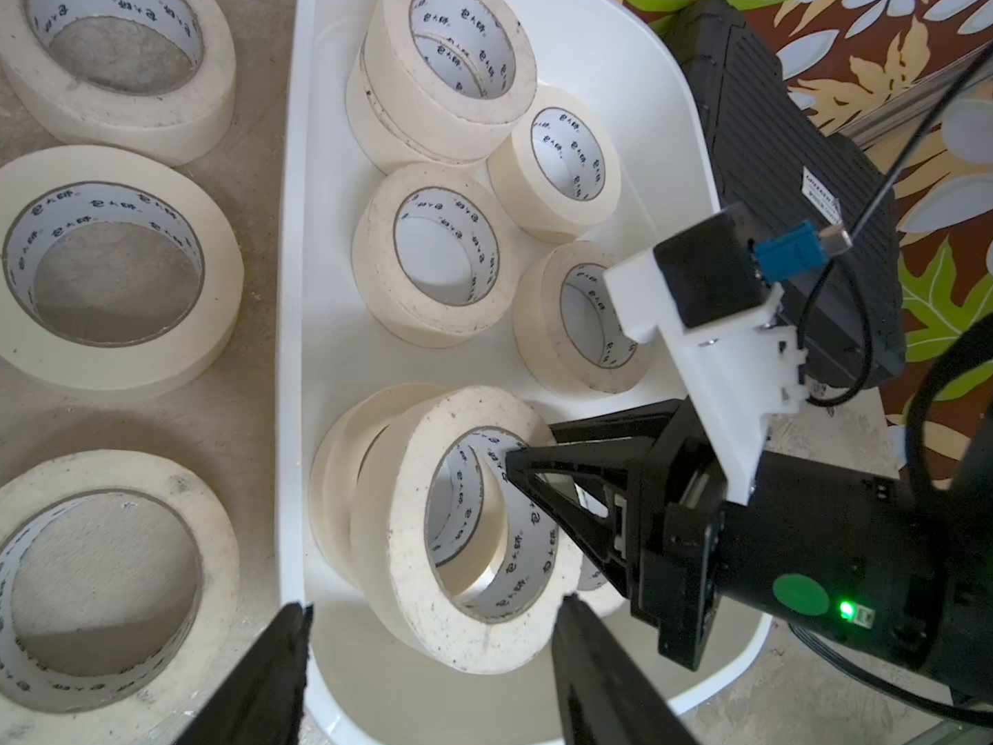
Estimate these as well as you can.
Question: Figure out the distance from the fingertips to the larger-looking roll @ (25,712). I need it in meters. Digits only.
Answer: 0.195

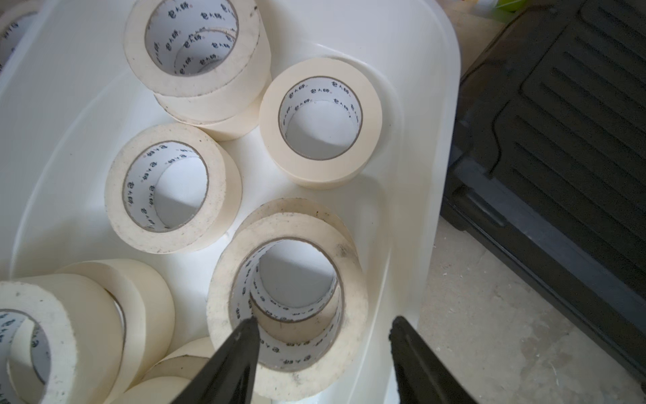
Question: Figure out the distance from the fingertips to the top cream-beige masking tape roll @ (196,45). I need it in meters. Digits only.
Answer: 0.283

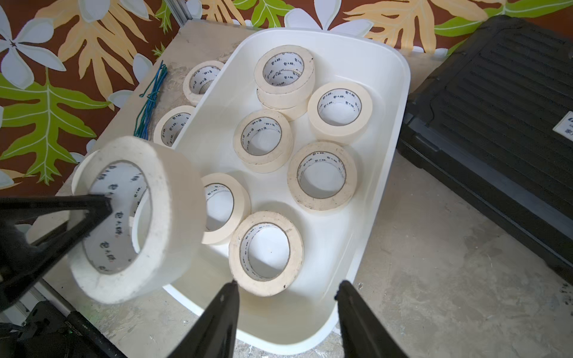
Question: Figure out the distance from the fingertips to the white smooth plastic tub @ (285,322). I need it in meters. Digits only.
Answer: 0.213

